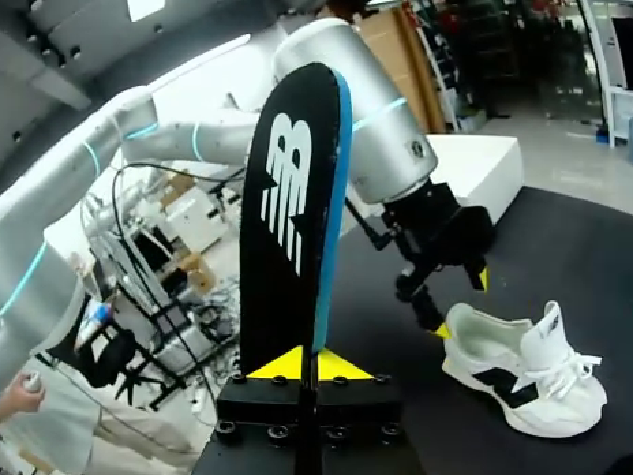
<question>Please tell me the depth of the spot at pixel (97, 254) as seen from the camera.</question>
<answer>5.0 ft</answer>
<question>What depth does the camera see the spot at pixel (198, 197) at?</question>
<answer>11.8 ft</answer>
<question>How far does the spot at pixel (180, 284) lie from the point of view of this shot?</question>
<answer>7.4 ft</answer>
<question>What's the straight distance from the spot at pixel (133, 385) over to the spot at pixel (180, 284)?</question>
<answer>3.2 ft</answer>
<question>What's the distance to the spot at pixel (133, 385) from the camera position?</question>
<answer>5.6 ft</answer>
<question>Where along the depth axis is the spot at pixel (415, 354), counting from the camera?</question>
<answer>1.5 ft</answer>
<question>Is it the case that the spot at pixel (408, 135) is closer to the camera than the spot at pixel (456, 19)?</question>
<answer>yes</answer>
